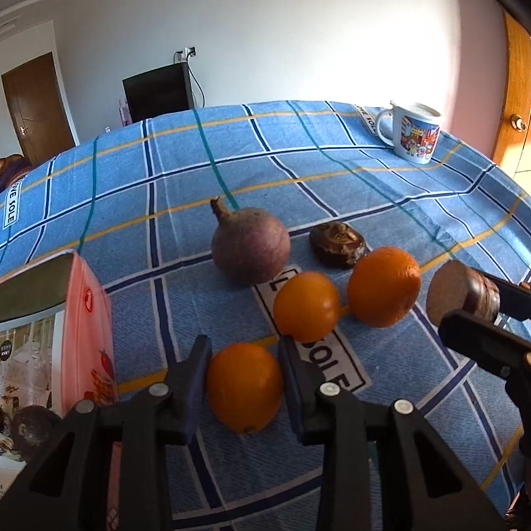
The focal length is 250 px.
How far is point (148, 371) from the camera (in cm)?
12.5
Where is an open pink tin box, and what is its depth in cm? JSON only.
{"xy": [47, 327], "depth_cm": 14.2}
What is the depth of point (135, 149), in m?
0.281
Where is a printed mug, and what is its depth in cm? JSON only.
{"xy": [415, 133], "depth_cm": 27.2}
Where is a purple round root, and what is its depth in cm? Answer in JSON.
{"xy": [250, 245], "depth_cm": 13.5}
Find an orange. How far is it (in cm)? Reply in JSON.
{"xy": [245, 386], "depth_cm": 9.0}
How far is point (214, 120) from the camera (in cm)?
30.5
